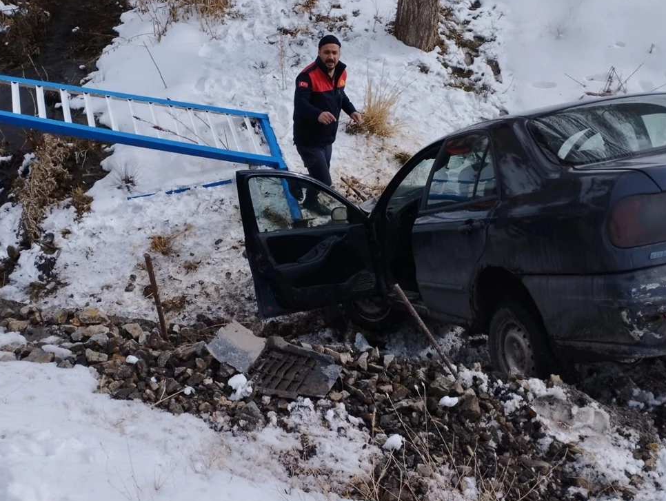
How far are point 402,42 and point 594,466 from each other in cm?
727

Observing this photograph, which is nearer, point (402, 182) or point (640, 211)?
point (640, 211)

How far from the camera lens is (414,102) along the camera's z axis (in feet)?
26.8

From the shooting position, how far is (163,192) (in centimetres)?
681

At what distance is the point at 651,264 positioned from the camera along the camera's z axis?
264cm

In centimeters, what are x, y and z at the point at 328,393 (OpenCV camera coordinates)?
(-2, 76, 334)

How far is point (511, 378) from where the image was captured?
327 cm

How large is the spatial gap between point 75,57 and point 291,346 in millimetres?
7310

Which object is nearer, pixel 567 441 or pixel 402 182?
pixel 567 441

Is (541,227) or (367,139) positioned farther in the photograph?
(367,139)

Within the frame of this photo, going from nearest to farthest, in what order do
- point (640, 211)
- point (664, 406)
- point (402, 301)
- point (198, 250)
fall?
point (640, 211), point (664, 406), point (402, 301), point (198, 250)

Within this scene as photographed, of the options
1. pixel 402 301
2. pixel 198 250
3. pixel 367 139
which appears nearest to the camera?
pixel 402 301

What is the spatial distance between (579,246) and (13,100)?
5682mm

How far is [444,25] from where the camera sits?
942cm

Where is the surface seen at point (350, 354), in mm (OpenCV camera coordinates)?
(104, 614, 3738)

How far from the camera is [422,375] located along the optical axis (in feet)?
11.3

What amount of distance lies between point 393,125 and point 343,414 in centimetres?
513

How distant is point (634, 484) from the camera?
271 cm

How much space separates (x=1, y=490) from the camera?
2340 mm

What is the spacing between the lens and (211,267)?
599 centimetres

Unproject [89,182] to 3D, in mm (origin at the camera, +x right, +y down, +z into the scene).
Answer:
(-2707, -748, 7119)

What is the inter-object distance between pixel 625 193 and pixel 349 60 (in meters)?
6.58

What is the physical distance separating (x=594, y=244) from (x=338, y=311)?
8.45ft
